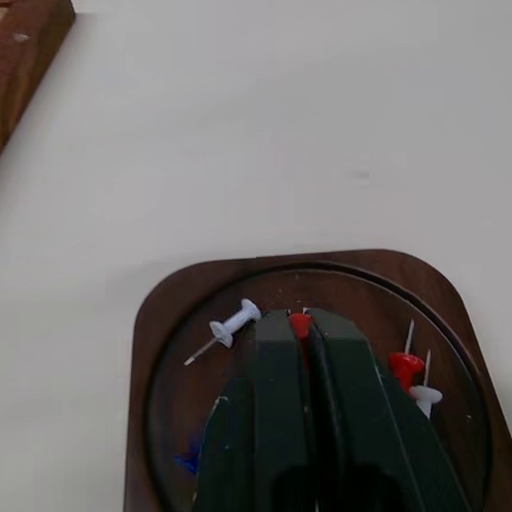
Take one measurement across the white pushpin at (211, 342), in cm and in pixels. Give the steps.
Physical size ≈ 2.4 cm
Opposite edges: (188, 365), (252, 303)
Size in the image = √((252 − 188)² + (365 − 303)²) = 89 px
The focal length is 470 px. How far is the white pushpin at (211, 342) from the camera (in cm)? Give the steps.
Depth = focal length × physical size ÷ size in the image = 470 × 2.4 ÷ 89 = 12.7 cm
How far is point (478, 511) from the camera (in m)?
0.102
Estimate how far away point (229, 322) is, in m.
0.126
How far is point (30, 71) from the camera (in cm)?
18.3
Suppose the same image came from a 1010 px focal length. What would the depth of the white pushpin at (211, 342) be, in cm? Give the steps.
Depth = focal length × physical size ÷ size in the image = 1010 × 2.4 ÷ 89 = 27.2 cm
